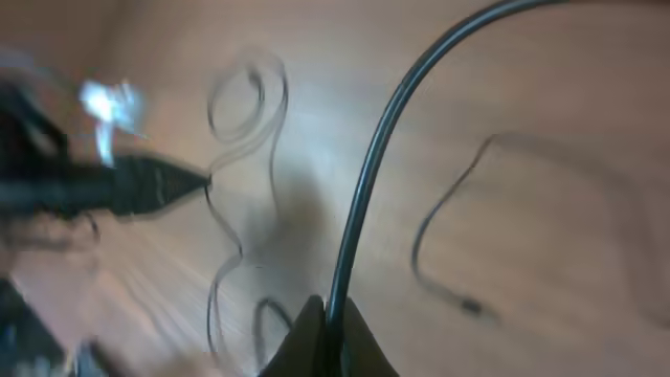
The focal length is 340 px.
Q: Is the spot at x=260, y=109 nearer to the point the photo was taken from than the spot at x=391, y=168? Reply YES or NO.
A: NO
Q: How much distance lies between the spot at x=243, y=89 and the spot at x=391, y=168, point to point?
A: 0.313 metres
Q: If you stretched a string from the spot at x=209, y=305 straight to the spot at x=271, y=213, how long would it be?
A: 0.168 metres
Q: dist the spot at x=97, y=355 to the spot at x=260, y=109?
A: 0.523 metres
Q: Does the spot at x=243, y=89 appear deeper in the image than the spot at x=209, y=305? Reply YES or NO.
A: YES
